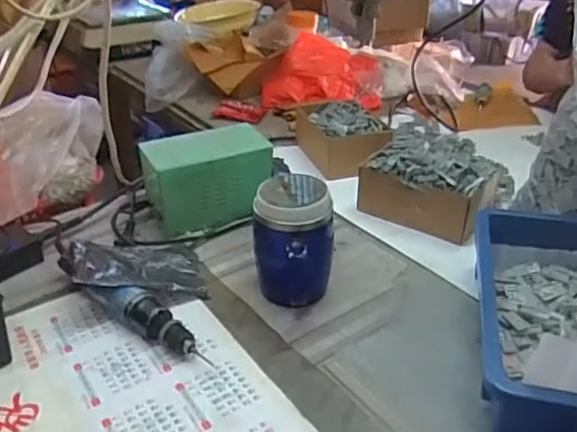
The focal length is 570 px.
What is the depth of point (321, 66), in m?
1.174
